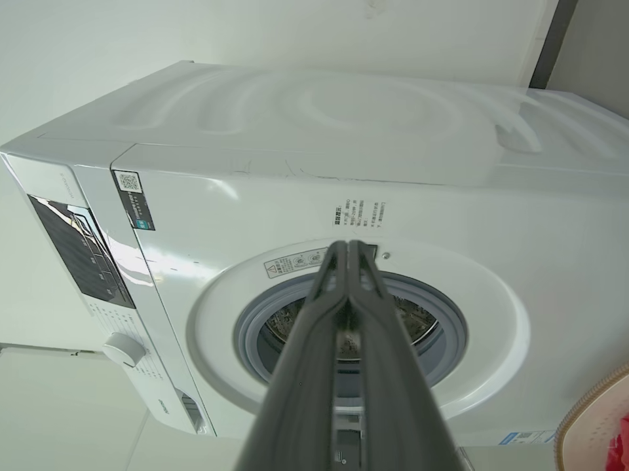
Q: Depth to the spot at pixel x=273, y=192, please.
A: From the lens, the spot at pixel x=273, y=192 is about 297 mm away.
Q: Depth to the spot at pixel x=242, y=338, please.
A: From the lens, the spot at pixel x=242, y=338 is about 468 mm away.
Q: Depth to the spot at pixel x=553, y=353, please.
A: From the lens, the spot at pixel x=553, y=353 is about 423 mm away.
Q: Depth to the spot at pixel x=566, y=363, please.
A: From the lens, the spot at pixel x=566, y=363 is about 438 mm away.
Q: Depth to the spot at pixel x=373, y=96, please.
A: From the lens, the spot at pixel x=373, y=96 is about 526 mm away.
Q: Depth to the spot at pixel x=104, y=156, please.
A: From the lens, the spot at pixel x=104, y=156 is about 311 mm away.
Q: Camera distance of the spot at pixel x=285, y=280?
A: The spot at pixel x=285, y=280 sits 394 mm from the camera.
